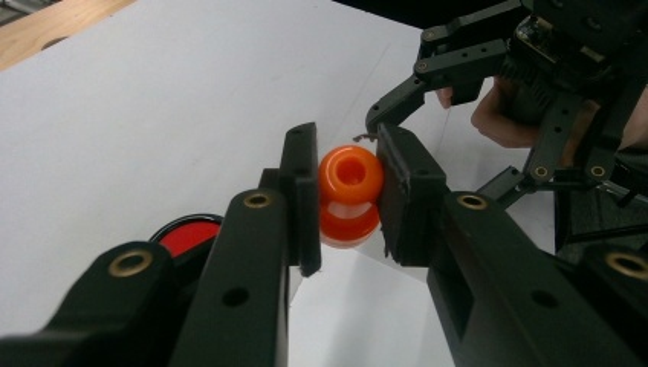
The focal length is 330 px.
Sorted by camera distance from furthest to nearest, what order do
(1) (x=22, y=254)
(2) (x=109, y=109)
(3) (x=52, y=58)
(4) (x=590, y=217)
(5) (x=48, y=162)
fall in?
(4) (x=590, y=217), (3) (x=52, y=58), (2) (x=109, y=109), (5) (x=48, y=162), (1) (x=22, y=254)

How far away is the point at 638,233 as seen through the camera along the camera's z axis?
0.774 meters

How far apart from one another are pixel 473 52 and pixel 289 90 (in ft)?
0.622

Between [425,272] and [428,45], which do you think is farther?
[425,272]

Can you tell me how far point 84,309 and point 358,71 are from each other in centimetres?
35.7

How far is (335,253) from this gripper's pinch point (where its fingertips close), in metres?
0.136

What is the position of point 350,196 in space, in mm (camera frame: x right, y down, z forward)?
(8, 4, 102)

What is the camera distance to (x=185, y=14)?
1.272ft

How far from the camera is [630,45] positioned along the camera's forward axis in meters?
0.158

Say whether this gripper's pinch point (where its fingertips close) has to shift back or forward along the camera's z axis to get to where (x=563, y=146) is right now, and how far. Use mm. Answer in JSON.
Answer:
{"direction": "forward", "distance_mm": 49}

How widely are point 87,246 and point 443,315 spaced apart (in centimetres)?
22.5

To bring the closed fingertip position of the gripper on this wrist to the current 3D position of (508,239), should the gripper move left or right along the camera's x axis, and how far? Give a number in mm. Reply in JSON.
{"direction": "right", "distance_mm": 32}

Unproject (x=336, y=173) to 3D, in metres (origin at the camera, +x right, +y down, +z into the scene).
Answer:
(0.004, -0.003, 0.104)

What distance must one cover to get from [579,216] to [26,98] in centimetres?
147.5

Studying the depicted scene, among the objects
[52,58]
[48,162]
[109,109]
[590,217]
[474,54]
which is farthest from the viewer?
[590,217]

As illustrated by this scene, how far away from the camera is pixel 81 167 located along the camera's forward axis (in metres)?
0.245

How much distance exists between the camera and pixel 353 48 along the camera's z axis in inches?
15.52

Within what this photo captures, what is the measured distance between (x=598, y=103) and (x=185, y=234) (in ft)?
0.817

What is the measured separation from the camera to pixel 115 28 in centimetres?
35.1

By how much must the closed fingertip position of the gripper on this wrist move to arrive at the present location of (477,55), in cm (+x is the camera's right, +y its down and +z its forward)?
(8.0, -6.6, 7.3)

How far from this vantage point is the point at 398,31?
434 mm

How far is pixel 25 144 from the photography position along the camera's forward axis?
0.818 feet

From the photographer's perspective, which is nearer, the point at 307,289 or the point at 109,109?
the point at 307,289

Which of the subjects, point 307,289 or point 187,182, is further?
point 187,182

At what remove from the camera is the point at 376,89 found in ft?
1.156

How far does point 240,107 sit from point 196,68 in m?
0.073

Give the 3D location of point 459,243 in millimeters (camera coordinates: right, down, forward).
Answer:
(28, 13, 69)
